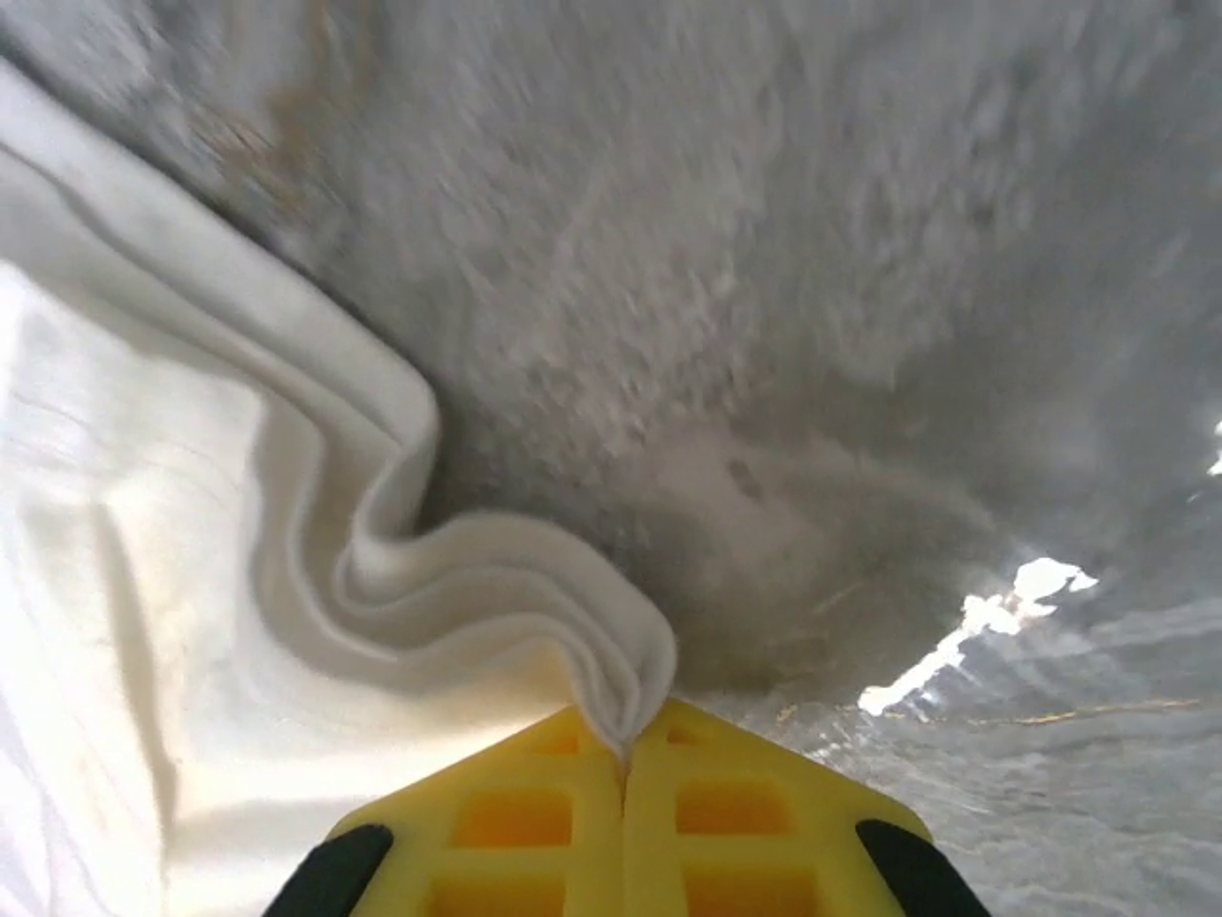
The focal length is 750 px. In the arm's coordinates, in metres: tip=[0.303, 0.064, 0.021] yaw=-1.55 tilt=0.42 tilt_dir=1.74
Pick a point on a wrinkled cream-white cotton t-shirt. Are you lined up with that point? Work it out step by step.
Wrinkled cream-white cotton t-shirt: at (239, 654)
Spot straight below the gripper: (649, 690)
Offset right in the picture ≈ -0.058 m
Offset up in the picture ≈ -0.001 m
Picture right, in the arm's axes = (cos(yaw), sin(yaw)) = (cos(-1.55), sin(-1.55)) = (0.021, -1.000)
Picture up, in the arm's axes = (-sin(yaw), cos(yaw)) = (1.000, 0.021)
Move = offset right × picture right + offset up × picture up = -0.058 × (0.021, -1.000) + (-0.001) × (1.000, 0.021) = (-0.002, 0.058) m
Target = tip + move = (0.303, 0.064) + (-0.002, 0.058) = (0.301, 0.122) m
Length of the move = √((-0.002)² + 0.058²) = 0.058 m
Lined up (within 0.02 m)? 0.058 ≥ 0.02, so no
